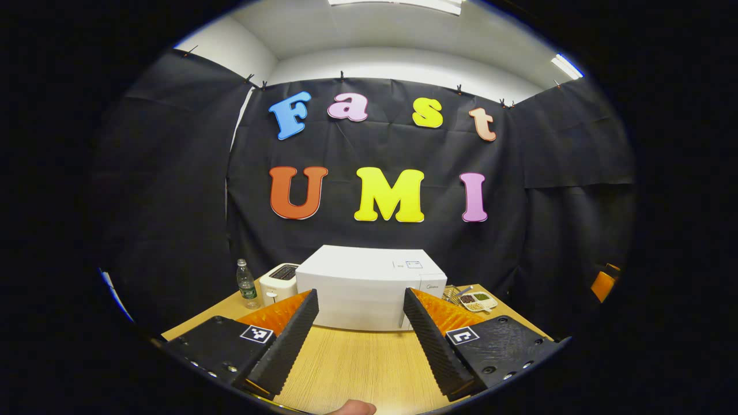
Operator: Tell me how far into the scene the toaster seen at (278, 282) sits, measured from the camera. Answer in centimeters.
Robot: 46.4 centimeters
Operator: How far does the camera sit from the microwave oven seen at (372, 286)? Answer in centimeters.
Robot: 40.8 centimeters
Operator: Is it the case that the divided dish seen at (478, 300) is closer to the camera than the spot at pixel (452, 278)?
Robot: yes
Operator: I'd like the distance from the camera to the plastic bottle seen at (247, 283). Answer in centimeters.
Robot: 44.8 centimeters
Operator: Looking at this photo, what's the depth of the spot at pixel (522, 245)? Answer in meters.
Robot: 0.810 meters
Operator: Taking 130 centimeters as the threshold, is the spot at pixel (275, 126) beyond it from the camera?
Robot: no
